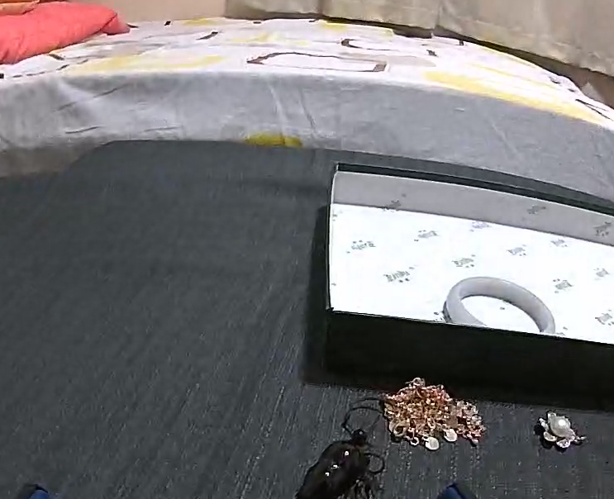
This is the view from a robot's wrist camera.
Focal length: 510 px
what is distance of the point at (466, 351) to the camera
0.228 m.
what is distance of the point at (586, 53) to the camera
1.687 m.
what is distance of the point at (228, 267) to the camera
0.319 m.
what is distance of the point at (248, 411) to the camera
0.213 m.
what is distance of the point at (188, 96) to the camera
0.660 m.
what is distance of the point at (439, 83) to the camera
0.635 m.
